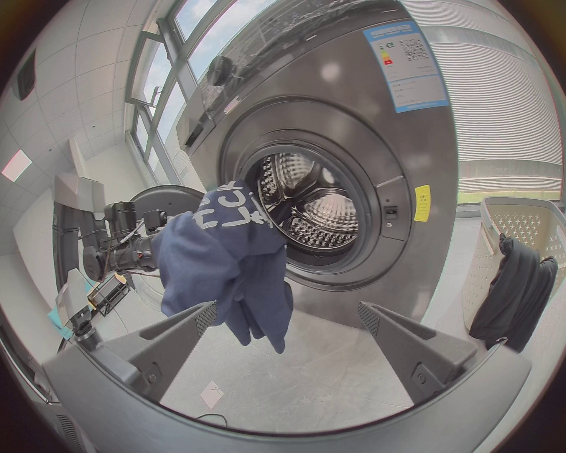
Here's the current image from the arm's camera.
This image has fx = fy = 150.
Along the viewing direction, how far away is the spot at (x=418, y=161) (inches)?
5.6
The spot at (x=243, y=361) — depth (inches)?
19.3
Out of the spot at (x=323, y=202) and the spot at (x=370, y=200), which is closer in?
spot at (x=370, y=200)
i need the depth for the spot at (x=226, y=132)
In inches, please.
11.0
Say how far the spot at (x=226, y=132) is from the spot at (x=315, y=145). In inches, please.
7.6
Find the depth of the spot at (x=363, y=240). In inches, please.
10.2
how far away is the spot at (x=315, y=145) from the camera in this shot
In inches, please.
8.4
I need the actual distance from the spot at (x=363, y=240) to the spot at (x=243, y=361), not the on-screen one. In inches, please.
26.0
